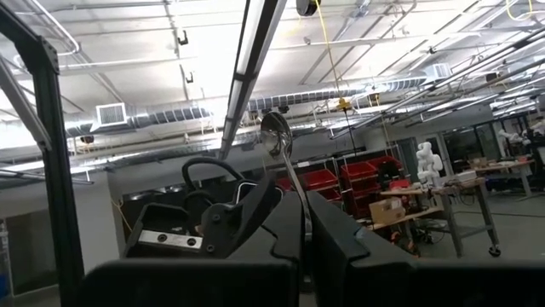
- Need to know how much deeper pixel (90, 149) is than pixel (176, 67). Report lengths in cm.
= 94
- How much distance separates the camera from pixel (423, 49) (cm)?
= 416
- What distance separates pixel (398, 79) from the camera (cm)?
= 465
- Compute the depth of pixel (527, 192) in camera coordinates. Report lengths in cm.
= 504
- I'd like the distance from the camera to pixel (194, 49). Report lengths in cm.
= 305
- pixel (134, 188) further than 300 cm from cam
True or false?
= True
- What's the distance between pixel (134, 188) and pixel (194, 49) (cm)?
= 296
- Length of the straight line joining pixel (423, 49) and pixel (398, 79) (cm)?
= 61
